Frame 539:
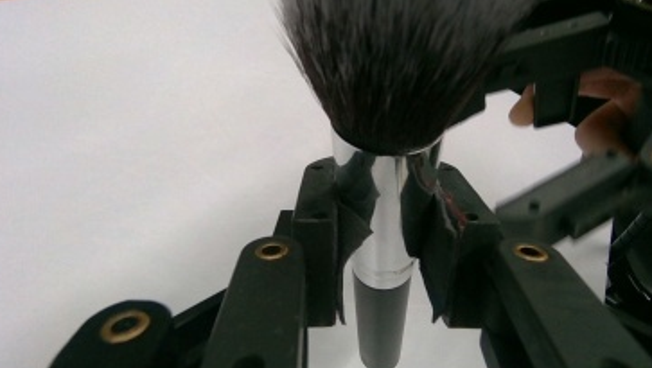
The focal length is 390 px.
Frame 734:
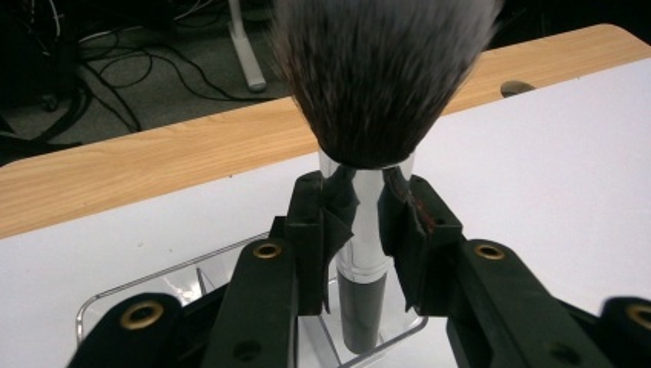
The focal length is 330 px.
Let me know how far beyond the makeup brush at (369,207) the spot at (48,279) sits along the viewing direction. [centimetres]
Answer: 14.7 cm
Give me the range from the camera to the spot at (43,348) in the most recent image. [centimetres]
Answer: 20.6 cm
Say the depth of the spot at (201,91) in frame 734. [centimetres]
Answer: 133.7 cm
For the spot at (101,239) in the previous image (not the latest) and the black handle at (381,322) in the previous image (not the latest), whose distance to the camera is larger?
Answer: The spot at (101,239) in the previous image (not the latest)
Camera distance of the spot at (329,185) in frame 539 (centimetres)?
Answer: 9.2 cm
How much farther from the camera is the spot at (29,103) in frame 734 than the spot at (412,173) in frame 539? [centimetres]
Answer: 118.1 cm
